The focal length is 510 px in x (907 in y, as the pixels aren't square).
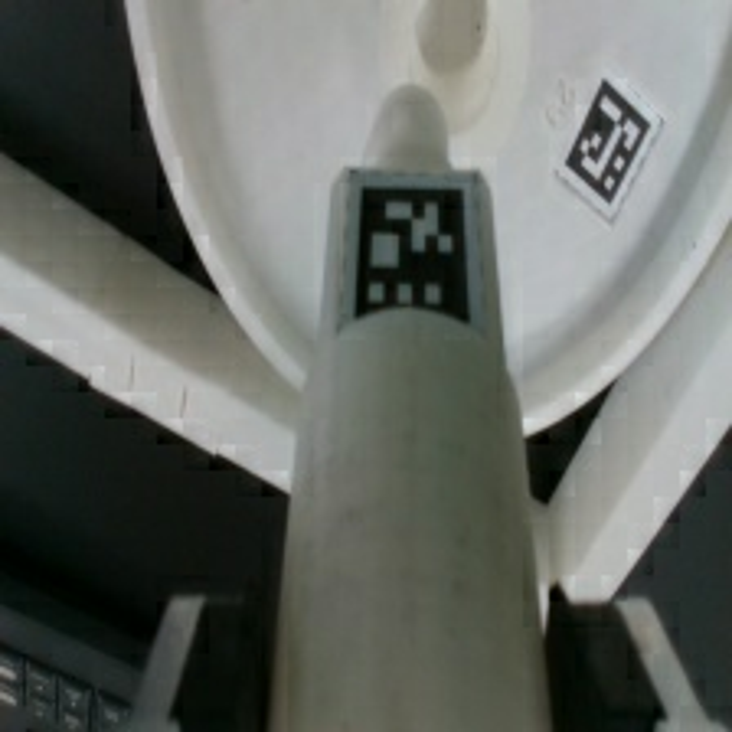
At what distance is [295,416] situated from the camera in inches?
8.02

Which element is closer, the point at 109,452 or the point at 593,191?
the point at 593,191

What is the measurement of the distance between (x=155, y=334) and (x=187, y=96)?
51 millimetres

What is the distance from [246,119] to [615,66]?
124mm

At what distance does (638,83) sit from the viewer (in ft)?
0.56

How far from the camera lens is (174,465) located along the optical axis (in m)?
0.25

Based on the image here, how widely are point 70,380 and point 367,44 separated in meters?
0.16

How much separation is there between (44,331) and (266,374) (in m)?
0.08

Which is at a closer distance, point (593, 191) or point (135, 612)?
point (593, 191)

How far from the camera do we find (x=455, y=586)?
0.226 feet

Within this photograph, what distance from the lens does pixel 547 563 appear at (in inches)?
9.29

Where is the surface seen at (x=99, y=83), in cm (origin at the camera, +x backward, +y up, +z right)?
(-18.5, 5.5, -9.7)

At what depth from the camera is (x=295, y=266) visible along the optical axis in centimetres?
20.1

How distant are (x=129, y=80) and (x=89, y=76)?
14 millimetres

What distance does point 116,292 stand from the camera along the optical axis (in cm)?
19.3

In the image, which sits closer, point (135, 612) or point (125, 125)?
point (125, 125)

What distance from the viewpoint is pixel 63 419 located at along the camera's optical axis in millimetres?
242

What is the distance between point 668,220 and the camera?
18.4 centimetres

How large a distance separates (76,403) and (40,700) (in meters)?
0.12

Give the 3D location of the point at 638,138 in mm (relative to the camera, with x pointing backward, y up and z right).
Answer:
(-176, 42, 91)

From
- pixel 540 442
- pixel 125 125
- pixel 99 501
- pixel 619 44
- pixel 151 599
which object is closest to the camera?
pixel 619 44

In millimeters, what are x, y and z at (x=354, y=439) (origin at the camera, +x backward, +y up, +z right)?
(-77, -7, -3)

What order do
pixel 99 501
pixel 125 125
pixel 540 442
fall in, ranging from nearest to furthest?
pixel 125 125, pixel 540 442, pixel 99 501
